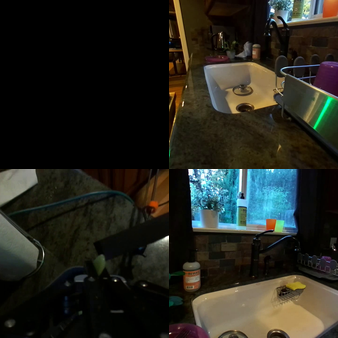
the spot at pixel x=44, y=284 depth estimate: 47.5 centimetres
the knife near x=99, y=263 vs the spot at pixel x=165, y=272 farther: the spot at pixel x=165, y=272
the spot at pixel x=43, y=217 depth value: 54.5 centimetres
